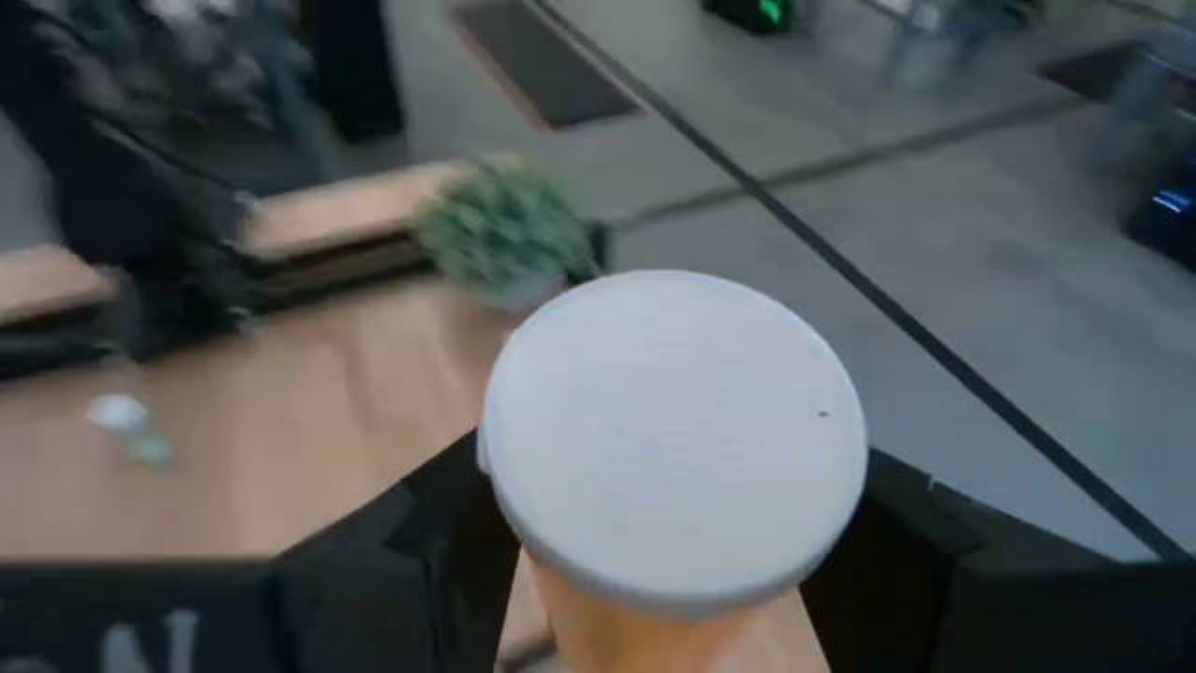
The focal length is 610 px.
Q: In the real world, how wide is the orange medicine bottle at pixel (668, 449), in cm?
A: 4.8
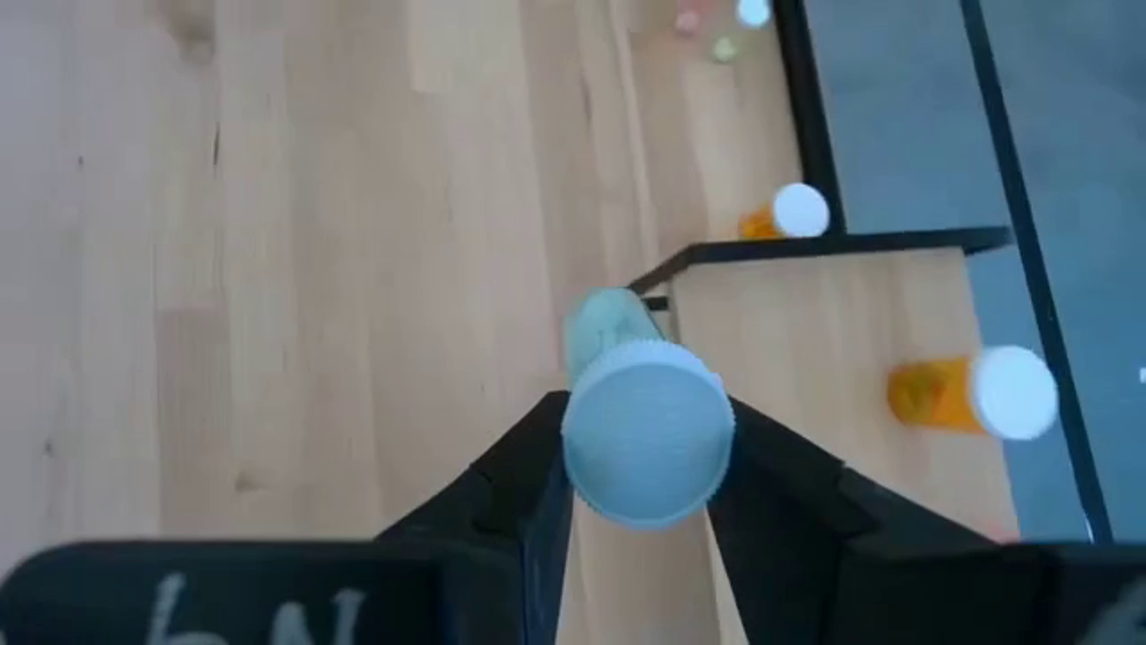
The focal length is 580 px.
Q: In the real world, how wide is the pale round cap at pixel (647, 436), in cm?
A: 2.5
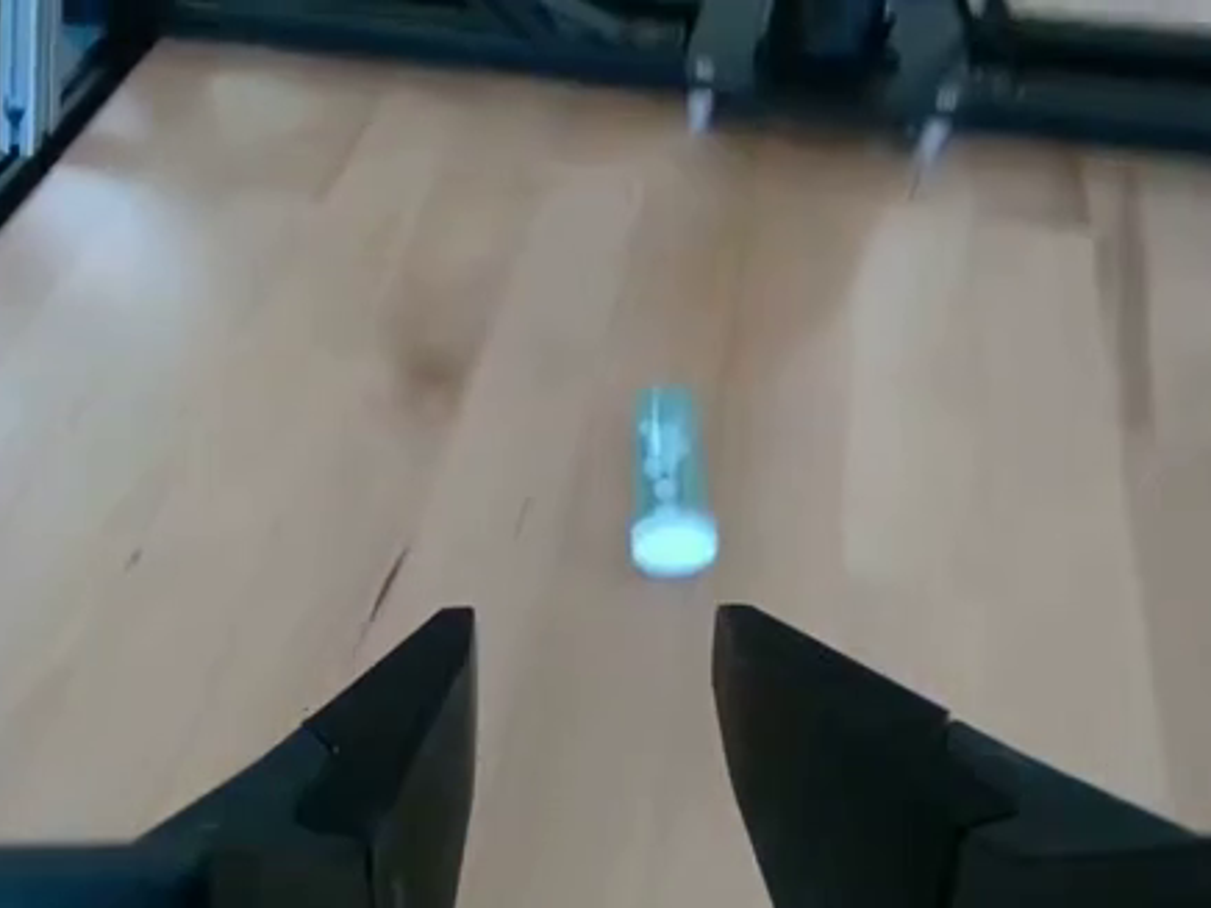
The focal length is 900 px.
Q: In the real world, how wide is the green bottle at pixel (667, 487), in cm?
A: 2.3
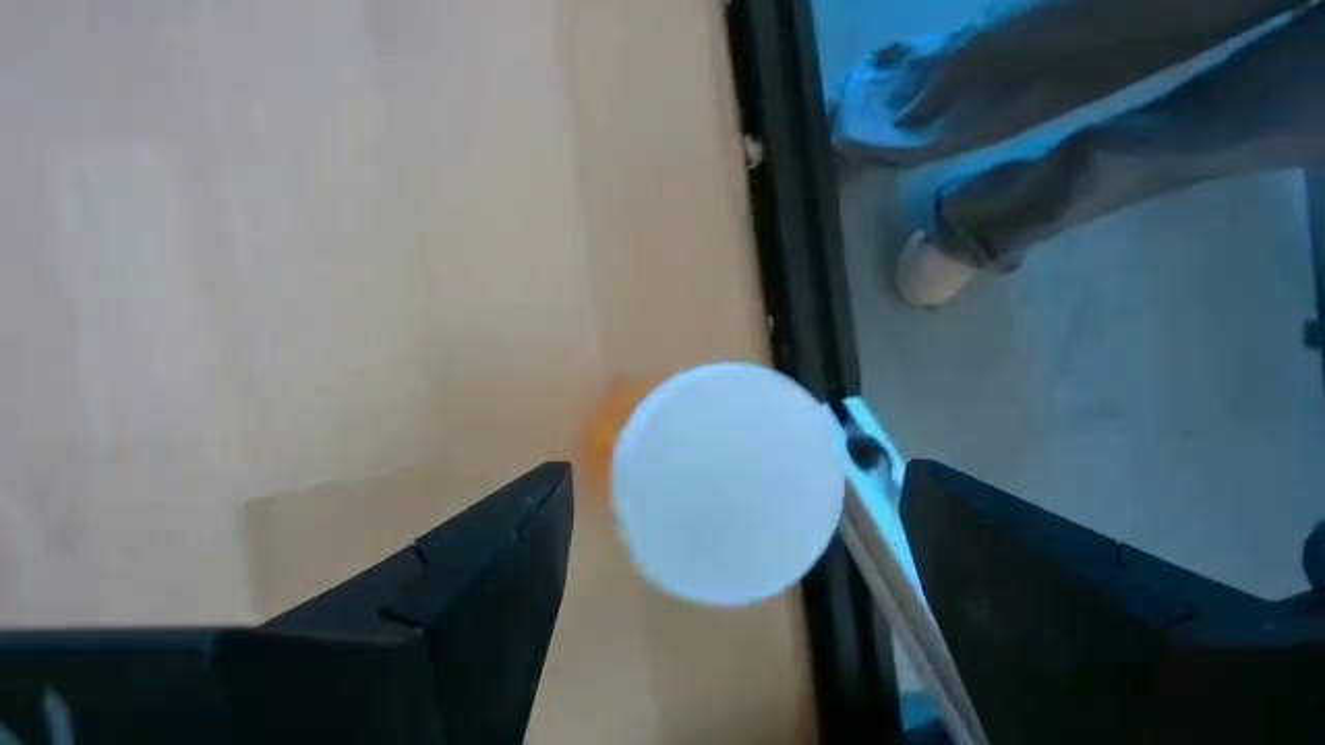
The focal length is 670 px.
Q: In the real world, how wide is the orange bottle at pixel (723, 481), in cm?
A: 4.3
